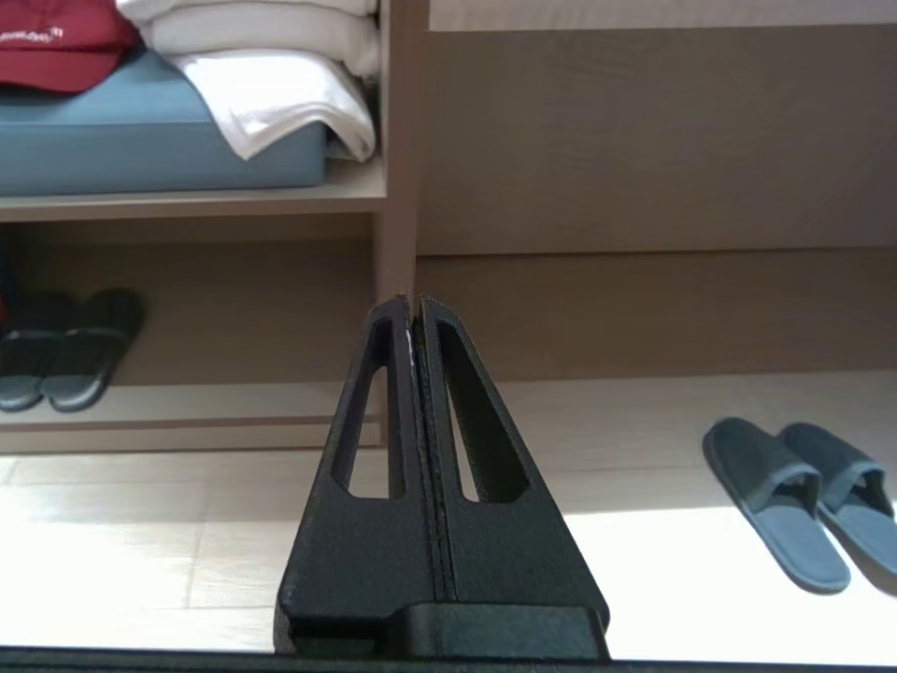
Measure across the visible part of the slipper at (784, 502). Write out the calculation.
Actual size ≈ 11.1 cm
Opposite edges: (752, 525), (821, 476)
Size in the image = sqrt((821 - 752)^2 + (525 - 476)^2) = 85 px
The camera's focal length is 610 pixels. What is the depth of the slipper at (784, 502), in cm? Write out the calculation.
Depth = focal length * actual size / size in the image = 610 * 11.1 / 85 = 79.7 cm
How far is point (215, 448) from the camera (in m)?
0.94
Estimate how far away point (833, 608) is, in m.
0.75
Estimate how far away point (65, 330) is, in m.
1.00
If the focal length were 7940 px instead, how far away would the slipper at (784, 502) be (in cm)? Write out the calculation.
Depth = focal length * actual size / size in the image = 7940 * 11.1 / 85 = 1036.9 cm
